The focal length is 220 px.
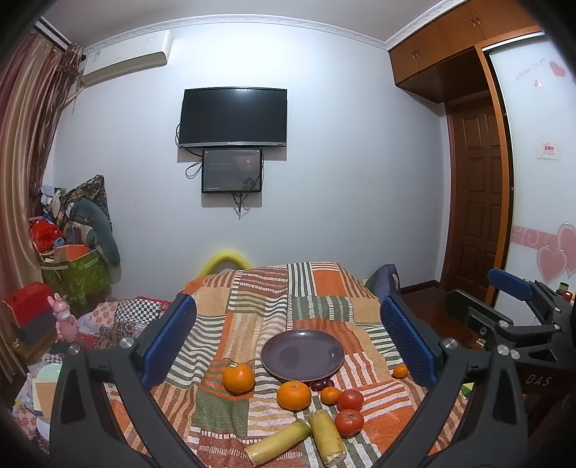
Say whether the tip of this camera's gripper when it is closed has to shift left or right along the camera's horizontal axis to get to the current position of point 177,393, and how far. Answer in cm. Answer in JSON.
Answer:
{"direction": "left", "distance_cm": 22.6}

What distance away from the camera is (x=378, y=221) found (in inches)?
68.87

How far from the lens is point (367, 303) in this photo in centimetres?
72.4

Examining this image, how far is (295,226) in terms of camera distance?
159.8 centimetres

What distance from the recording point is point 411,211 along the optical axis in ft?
5.981

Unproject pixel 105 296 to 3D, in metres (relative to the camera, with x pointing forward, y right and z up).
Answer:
(1.250, -1.461, -0.514)

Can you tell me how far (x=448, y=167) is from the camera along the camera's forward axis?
1.798 meters

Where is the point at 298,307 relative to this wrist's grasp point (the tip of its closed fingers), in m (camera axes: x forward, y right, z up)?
(0.557, 0.031, -0.210)

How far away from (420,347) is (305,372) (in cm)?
41.9

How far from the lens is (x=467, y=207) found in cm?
162.5

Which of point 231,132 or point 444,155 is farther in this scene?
point 444,155

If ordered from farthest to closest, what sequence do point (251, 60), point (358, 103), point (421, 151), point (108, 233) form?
point (421, 151) → point (358, 103) → point (251, 60) → point (108, 233)

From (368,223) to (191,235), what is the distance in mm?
1361

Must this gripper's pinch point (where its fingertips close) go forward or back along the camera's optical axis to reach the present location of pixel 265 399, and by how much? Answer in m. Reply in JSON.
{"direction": "forward", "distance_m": 0.204}

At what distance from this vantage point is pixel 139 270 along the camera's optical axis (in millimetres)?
1380

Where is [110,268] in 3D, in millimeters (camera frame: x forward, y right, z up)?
(1307, -1409, -288)

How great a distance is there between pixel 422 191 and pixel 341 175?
0.912m

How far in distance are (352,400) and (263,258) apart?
1.333 meters

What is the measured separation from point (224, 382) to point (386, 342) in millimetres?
409

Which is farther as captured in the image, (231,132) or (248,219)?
(248,219)

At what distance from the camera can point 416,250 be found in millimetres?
1917

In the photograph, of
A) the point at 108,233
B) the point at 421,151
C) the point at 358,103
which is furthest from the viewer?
the point at 421,151

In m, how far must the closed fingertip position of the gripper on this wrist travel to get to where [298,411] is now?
0.339

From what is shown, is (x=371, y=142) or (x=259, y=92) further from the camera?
(x=371, y=142)

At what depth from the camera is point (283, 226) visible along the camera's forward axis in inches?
62.08

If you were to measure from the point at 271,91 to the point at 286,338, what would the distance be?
1.497 metres

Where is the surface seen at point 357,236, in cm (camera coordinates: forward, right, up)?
(172.4, 55.1, -3.3)
